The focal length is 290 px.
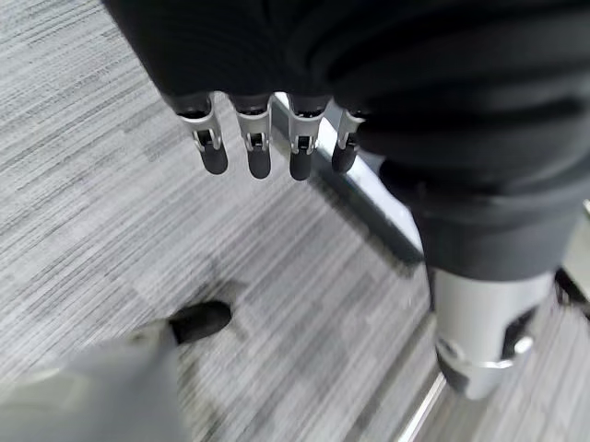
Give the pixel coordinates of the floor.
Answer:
(111, 203)

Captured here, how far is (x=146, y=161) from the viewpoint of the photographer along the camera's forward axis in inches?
24.03

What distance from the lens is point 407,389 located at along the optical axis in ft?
2.36

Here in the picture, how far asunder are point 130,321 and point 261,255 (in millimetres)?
283

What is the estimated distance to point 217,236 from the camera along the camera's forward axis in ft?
2.07

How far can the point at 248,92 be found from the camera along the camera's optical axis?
8.6 centimetres

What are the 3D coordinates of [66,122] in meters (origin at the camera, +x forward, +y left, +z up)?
(0.576, 0.467, 0.228)

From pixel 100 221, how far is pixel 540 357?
1240 millimetres

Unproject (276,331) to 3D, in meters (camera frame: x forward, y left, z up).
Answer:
(0.636, 0.055, -0.211)

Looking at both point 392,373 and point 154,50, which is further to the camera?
point 392,373

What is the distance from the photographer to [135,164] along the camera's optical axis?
0.60 metres

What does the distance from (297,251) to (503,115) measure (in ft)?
2.11

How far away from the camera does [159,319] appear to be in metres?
0.57

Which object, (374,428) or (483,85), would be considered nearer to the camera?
(483,85)

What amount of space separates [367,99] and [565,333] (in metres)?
1.27

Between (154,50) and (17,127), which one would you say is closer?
(154,50)

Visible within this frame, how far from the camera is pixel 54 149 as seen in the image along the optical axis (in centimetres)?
56.2

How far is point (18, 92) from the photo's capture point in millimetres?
558
